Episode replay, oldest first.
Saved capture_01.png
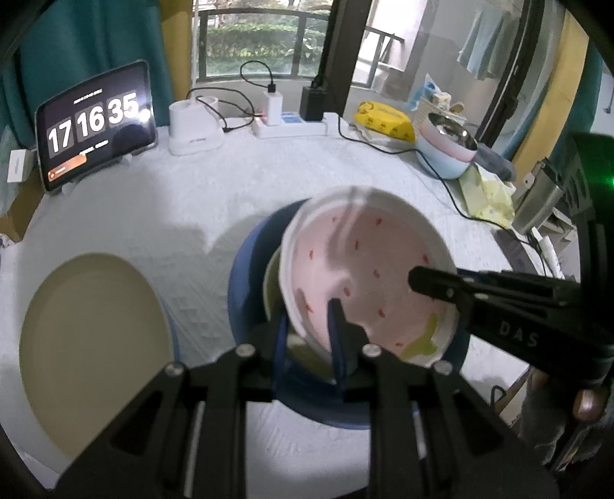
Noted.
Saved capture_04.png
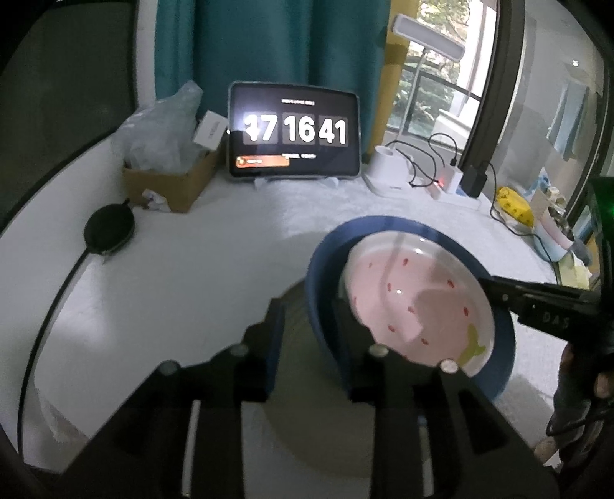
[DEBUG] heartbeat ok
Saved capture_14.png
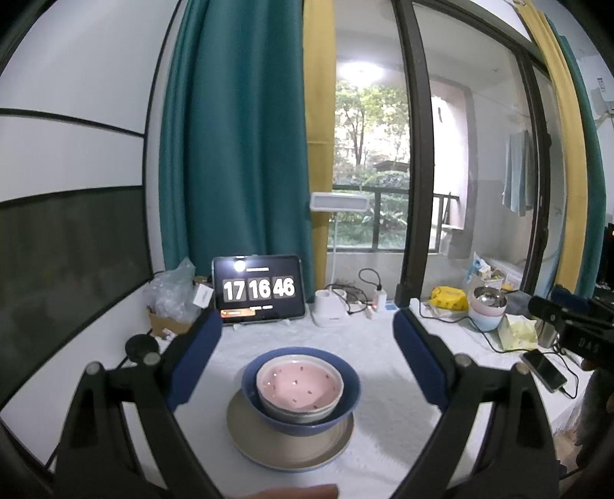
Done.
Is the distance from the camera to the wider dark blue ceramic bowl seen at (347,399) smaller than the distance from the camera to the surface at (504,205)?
yep
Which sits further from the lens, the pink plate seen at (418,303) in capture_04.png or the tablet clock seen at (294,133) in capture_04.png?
tablet clock
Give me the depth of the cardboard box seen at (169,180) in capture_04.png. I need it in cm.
27
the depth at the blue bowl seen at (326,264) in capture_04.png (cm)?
15
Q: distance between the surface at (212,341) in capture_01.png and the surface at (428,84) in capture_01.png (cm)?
65
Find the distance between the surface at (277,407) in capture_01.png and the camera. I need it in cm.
15
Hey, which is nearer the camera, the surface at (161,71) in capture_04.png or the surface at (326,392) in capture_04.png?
surface at (326,392) in capture_04.png
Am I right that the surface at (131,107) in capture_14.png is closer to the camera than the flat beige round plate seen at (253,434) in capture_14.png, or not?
nope
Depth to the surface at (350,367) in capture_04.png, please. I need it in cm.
7
